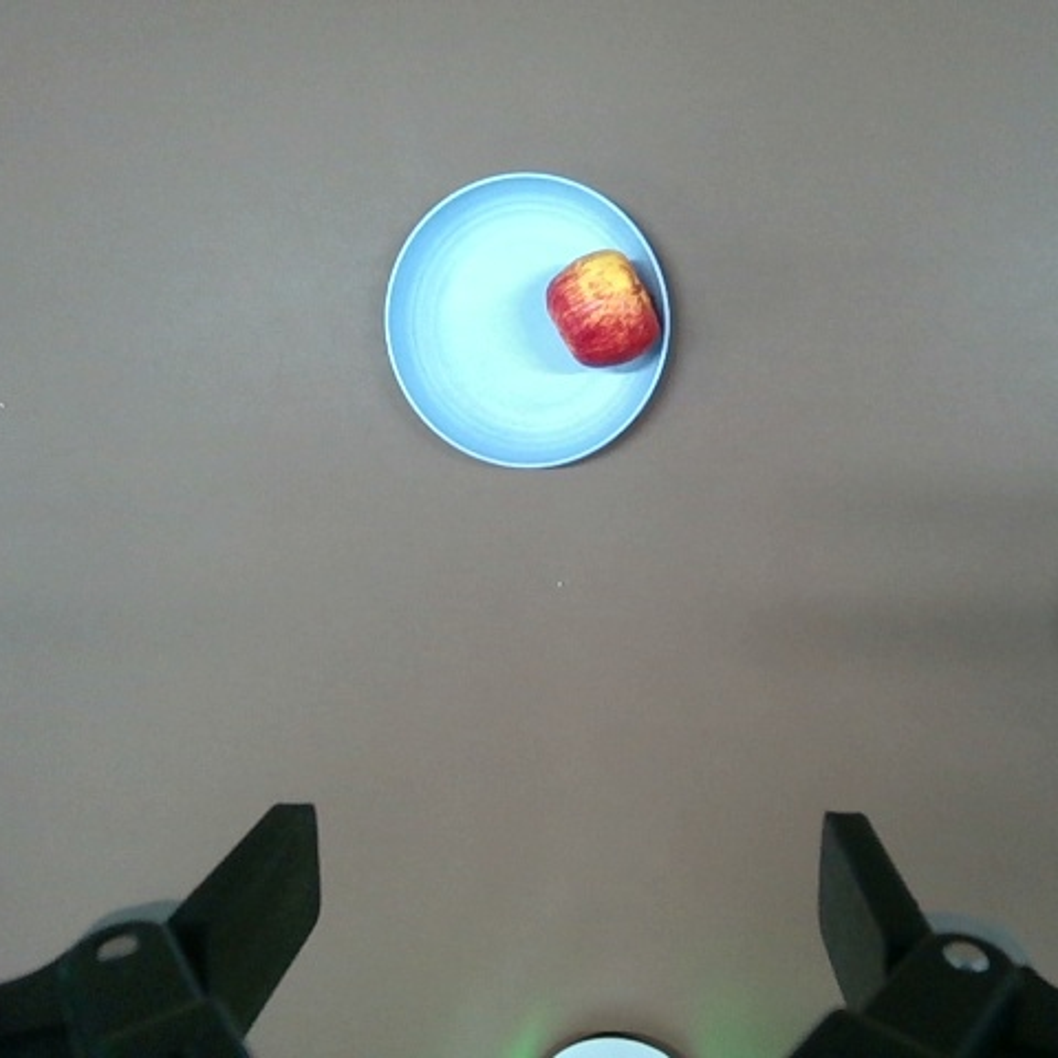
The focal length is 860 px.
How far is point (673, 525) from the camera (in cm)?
63.3
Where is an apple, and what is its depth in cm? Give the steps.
Position in the image: (600, 303)
Endpoints: (574, 261), (631, 360)
Span in pixels = sqrt((631 - 574)^2 + (360 - 261)^2) = 114 px
Physical span ≈ 7.2 cm
Depth = focal length * physical span / span in pixels = 860 * 7.2 / 114 = 54.3 cm
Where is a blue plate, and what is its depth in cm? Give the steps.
Position in the image: (488, 373)
Endpoints: (527, 175), (527, 466)
Span in pixels = 466 - 175 = 291 px
Physical span ≈ 19.9 cm
Depth = focal length * physical span / span in pixels = 860 * 19.9 / 291 = 58.8 cm
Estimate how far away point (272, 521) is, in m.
0.656
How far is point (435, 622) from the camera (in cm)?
65.9
